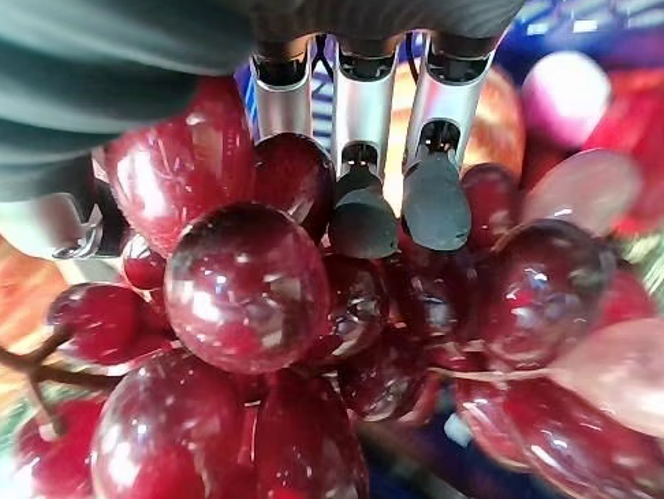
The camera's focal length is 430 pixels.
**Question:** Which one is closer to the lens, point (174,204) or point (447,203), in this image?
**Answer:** point (174,204)

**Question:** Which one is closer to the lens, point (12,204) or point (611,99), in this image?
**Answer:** point (12,204)

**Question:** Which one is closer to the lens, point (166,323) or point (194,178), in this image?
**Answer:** point (194,178)

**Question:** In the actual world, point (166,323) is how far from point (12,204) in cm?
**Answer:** 4.7 centimetres

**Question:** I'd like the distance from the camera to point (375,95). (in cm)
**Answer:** 11.7 centimetres

